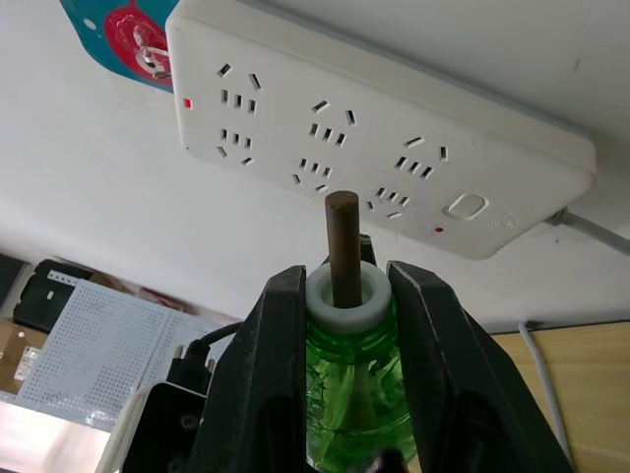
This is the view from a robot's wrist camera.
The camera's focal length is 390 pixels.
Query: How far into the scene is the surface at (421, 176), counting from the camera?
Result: 178 mm
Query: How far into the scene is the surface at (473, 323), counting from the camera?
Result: 71 mm
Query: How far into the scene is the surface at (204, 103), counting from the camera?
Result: 177 mm
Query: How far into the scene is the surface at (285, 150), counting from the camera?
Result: 190 mm
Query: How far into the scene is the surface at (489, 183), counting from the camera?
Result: 169 mm
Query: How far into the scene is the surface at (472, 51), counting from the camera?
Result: 147 mm
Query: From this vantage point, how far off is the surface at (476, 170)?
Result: 164 mm
